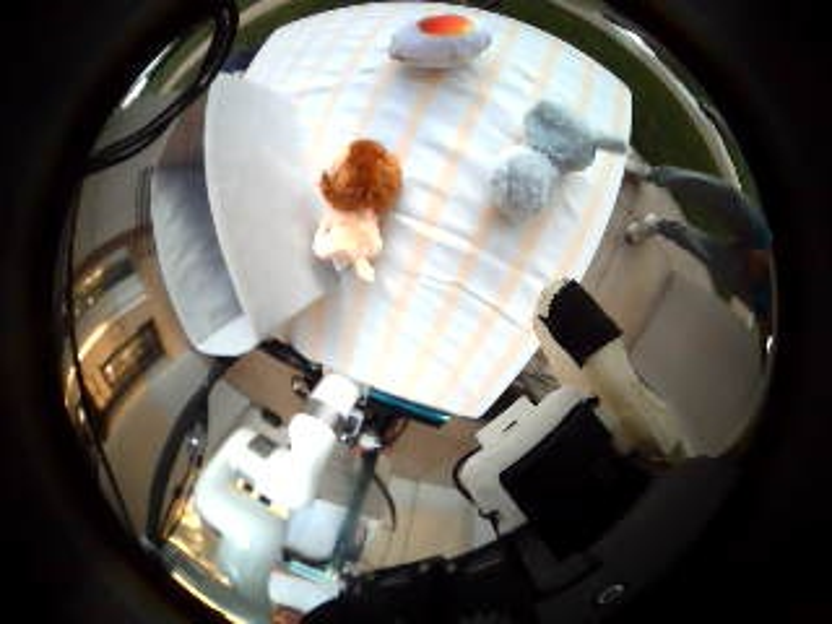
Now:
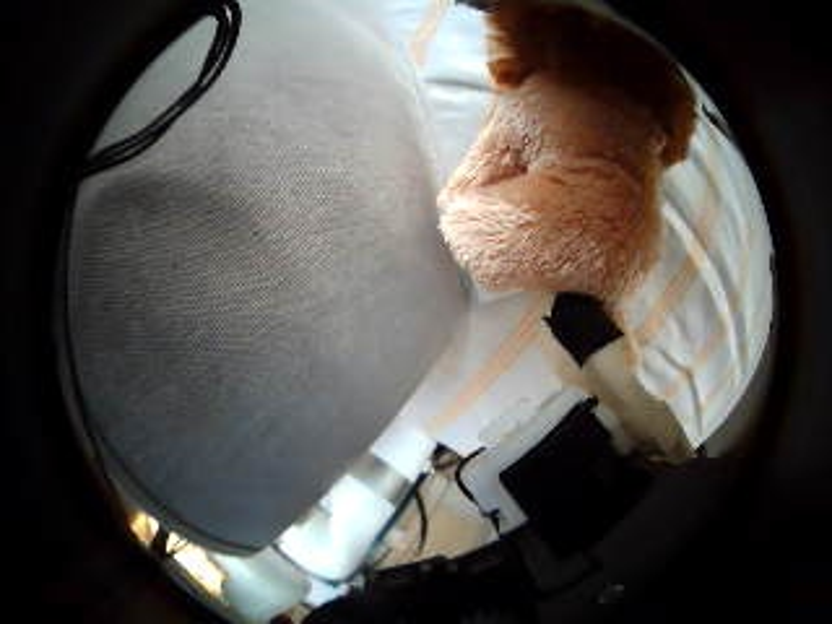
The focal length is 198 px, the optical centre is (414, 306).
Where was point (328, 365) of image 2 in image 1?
[288, 279]
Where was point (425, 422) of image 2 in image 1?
[340, 362]
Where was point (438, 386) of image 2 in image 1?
[338, 327]
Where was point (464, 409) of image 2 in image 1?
[355, 338]
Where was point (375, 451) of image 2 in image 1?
[314, 396]
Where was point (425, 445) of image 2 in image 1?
[348, 389]
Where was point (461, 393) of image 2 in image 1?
[350, 327]
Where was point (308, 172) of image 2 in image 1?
[281, 236]
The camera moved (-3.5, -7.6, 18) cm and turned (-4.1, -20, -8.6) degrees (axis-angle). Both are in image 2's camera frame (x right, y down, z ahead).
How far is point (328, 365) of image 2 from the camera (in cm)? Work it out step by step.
Match in image 1: (288, 279)
Lens distortion: too large to triangulate
Depth ≈ 4.9 cm
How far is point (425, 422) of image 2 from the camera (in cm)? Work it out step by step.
Match in image 1: (340, 362)
Lens distortion: too large to triangulate
Depth ≈ 22.9 cm
